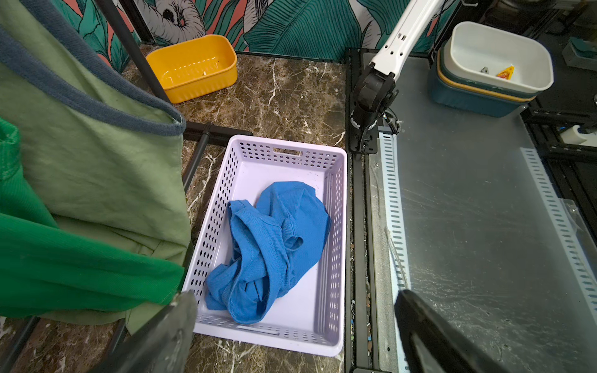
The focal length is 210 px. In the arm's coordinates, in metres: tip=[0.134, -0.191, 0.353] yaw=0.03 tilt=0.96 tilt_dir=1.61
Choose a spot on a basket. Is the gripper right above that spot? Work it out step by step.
Basket: at (301, 325)
Spot straight below the gripper: (296, 300)
Gap right in the image ≈ 0.011 m
Gap up in the image ≈ -0.038 m
Image right, in the arm's axes = (cos(yaw), sin(yaw)) = (cos(0.03), sin(0.03)) = (1.000, 0.030)
Image up, in the arm's axes = (-sin(yaw), cos(yaw)) = (-0.030, 1.000)
Move = gap right · image right + gap up · image up = 0.011 · (1.000, 0.030) + (-0.038) · (-0.030, 1.000) = (0.012, -0.038) m
Target = tip + move = (0.134, -0.191) + (0.012, -0.038) = (0.146, -0.229) m
Distance to move = √(0.012² + (-0.038)²) = 0.040 m
Lined up (within 0.02 m)? 0.040 ≥ 0.02, so no
